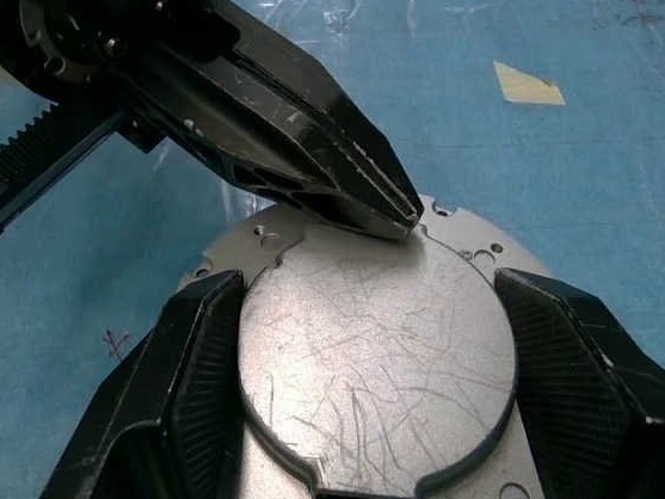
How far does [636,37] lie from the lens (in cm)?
22.5

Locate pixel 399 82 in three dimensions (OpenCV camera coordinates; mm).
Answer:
(29, -73, 206)

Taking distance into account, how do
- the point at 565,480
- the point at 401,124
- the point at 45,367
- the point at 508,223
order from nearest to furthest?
the point at 565,480, the point at 45,367, the point at 508,223, the point at 401,124

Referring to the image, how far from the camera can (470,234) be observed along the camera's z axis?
0.357 ft

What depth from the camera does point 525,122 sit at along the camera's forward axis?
7.57 inches

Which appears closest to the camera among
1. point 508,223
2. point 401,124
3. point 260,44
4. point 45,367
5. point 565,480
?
point 565,480

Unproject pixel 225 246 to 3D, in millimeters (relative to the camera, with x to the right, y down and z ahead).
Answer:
(-24, -1, 102)

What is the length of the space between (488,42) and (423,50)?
3.3 centimetres

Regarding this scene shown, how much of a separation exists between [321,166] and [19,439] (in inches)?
4.43

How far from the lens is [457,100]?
0.200 m

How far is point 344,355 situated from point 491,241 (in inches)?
1.79

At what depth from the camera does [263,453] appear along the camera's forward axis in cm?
7.7

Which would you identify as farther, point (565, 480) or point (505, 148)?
point (505, 148)

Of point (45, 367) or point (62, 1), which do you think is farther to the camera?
point (45, 367)

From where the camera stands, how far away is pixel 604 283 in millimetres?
152

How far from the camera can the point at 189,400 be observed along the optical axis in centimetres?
6.5

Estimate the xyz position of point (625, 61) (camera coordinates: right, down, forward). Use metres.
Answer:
(0.133, -0.086, 0.215)

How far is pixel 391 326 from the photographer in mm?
90

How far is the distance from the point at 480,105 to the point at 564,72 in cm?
4.7

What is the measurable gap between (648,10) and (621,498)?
26.1 cm

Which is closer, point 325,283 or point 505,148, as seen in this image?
point 325,283

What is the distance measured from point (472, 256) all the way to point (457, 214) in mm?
13

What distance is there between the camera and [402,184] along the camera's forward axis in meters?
0.096
